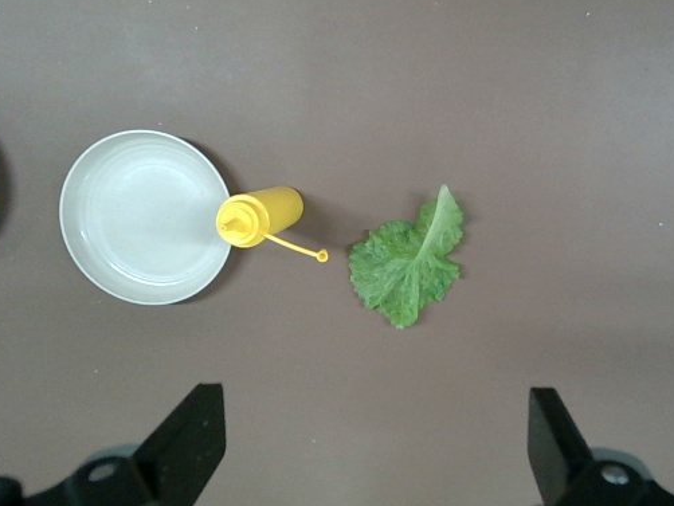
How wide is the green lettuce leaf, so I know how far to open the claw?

5.5 inches

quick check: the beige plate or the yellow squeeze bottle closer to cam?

the yellow squeeze bottle

